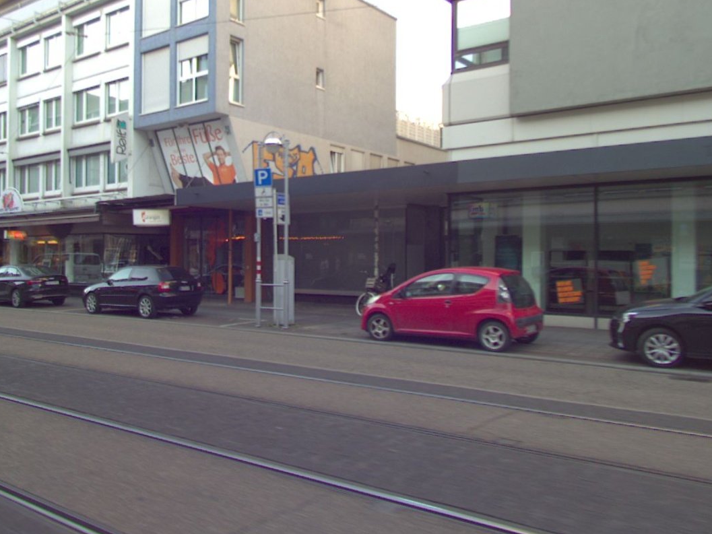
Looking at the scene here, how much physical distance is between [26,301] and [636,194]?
18321 mm

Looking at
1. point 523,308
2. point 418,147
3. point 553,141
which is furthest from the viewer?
point 418,147

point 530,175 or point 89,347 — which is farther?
point 530,175

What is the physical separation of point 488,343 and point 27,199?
24.2 m

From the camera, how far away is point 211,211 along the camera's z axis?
24.2 m

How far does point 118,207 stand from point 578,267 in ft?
49.7

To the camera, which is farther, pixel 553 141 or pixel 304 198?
pixel 304 198

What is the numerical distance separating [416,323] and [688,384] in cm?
484

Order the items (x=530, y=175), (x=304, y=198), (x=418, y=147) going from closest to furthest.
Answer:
1. (x=530, y=175)
2. (x=304, y=198)
3. (x=418, y=147)

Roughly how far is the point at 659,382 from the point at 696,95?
7600mm

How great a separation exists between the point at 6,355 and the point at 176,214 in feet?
53.4

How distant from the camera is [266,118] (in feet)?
78.5

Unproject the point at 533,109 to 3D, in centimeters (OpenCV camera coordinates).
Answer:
(399, -354, 1620)

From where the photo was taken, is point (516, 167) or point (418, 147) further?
point (418, 147)

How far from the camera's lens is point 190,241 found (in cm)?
2617

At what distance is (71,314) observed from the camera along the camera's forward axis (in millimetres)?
19565

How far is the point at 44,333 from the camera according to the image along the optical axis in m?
13.6

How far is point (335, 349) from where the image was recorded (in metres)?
12.3

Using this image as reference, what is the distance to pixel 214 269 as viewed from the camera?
88.9ft

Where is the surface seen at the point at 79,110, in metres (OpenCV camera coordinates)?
(-11.80, -6.53, 27.26)

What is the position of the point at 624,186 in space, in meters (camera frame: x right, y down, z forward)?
(6.04, -1.80, 16.53)

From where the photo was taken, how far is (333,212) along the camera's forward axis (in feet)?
73.7

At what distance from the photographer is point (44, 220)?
973 inches
